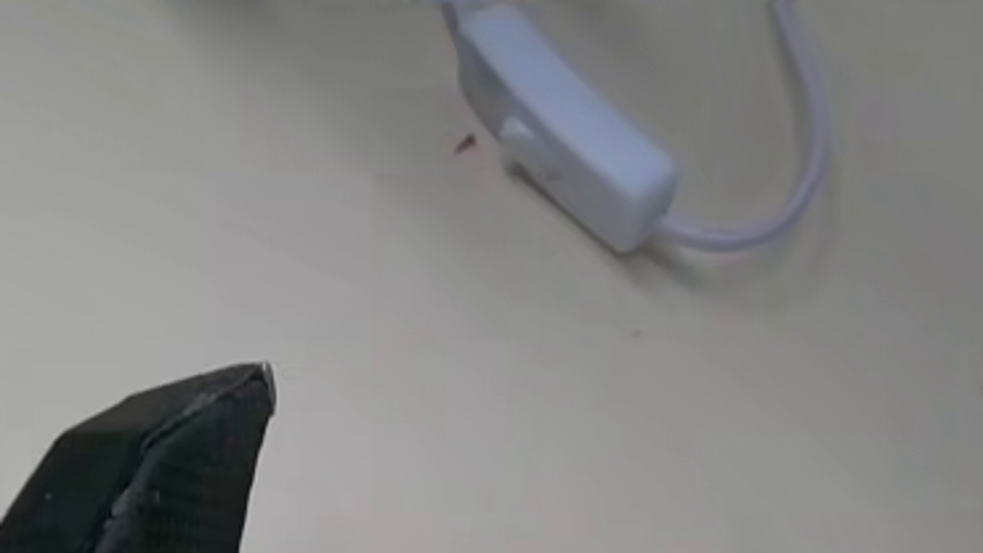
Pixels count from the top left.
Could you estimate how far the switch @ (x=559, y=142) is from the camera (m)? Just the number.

0.227

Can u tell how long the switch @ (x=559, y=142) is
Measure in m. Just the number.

0.066

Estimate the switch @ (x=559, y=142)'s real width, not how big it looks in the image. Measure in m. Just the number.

0.025

